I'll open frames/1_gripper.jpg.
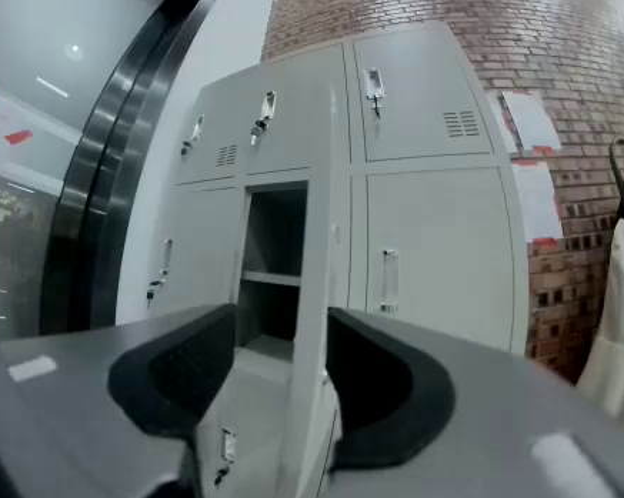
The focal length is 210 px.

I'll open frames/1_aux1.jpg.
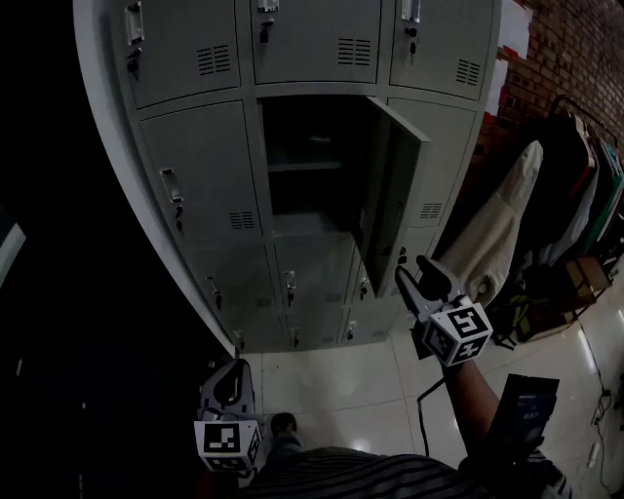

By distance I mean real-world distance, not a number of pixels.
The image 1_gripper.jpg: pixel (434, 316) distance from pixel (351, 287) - 149 millimeters
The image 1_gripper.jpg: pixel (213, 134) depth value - 557 millimeters
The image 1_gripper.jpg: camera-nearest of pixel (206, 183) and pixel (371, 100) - pixel (371, 100)
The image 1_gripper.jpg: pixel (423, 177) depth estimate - 371 millimeters
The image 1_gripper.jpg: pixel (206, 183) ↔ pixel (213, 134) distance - 169 millimeters
